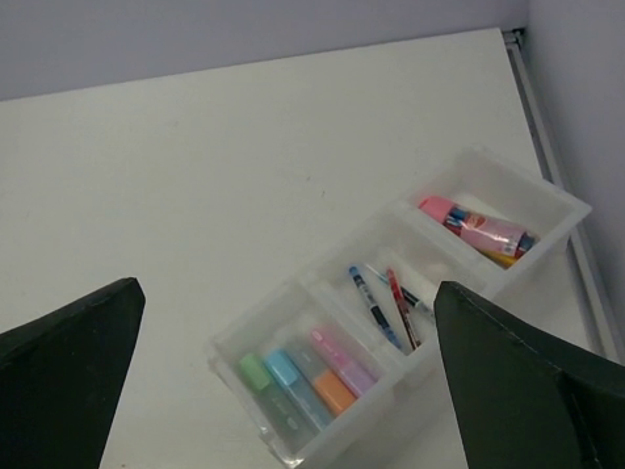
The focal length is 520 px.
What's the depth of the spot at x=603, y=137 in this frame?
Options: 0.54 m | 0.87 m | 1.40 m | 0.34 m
0.54 m
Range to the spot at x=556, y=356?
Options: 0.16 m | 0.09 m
0.09 m
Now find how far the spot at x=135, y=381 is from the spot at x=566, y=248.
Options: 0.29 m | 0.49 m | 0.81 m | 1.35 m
0.49 m
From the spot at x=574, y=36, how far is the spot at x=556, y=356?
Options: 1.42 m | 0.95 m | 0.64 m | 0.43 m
0.64 m
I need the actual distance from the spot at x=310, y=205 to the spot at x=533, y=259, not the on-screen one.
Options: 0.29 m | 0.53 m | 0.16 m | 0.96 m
0.29 m
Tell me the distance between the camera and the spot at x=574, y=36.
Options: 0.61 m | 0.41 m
0.61 m
